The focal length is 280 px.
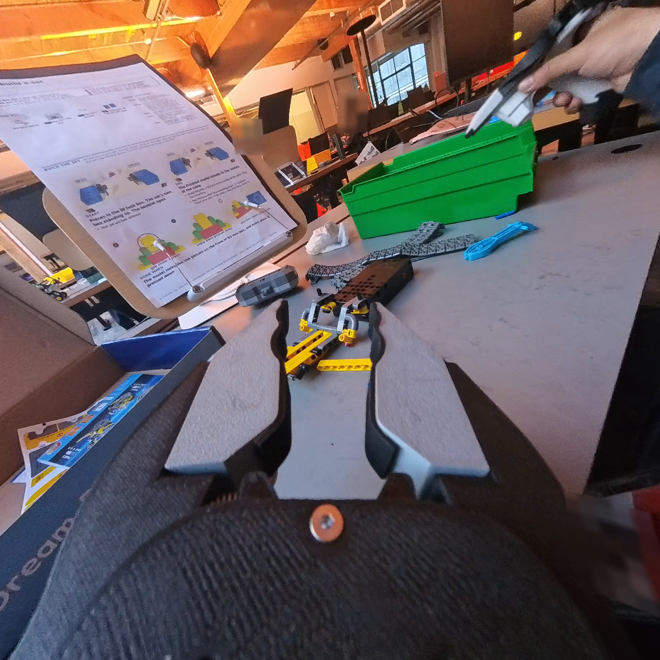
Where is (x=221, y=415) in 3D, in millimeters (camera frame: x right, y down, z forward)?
(-29, 23, 74)

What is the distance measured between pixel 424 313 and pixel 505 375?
107 millimetres

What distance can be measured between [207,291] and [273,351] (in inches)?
14.22

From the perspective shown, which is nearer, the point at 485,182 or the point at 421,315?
the point at 421,315

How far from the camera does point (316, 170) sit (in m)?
2.396

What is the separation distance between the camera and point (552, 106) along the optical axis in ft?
1.776

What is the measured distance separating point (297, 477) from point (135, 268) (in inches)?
14.39

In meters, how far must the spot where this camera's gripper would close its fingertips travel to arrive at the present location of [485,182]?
0.388

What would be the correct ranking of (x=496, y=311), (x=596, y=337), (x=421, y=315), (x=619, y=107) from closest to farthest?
(x=596, y=337) < (x=496, y=311) < (x=421, y=315) < (x=619, y=107)

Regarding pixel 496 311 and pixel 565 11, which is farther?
pixel 565 11

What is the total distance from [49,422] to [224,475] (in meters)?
0.435

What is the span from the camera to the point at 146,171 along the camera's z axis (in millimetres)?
423

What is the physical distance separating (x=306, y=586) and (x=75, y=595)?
0.038m

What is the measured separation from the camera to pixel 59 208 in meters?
0.359

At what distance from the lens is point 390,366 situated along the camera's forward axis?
9.1 centimetres

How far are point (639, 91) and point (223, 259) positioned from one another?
1.790 feet

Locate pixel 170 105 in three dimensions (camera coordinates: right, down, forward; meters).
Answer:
(-0.281, -0.395, 0.488)

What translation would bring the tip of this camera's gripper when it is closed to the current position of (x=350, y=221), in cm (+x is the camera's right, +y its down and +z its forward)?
(5.3, -26.3, 56.0)

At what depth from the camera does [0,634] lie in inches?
6.10

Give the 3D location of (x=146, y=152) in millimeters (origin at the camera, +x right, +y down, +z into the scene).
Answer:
(-287, -278, 432)

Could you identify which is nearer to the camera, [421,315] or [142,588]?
[142,588]

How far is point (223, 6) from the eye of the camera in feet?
15.218

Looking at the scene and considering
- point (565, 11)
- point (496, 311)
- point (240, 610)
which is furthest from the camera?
point (565, 11)

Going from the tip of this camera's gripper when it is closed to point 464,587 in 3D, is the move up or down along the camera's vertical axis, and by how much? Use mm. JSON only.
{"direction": "down", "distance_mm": 55}

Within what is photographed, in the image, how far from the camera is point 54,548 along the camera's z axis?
178 millimetres

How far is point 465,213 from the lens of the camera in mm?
443

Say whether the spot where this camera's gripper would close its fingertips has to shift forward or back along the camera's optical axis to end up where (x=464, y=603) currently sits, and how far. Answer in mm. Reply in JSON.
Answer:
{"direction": "back", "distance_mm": 111}
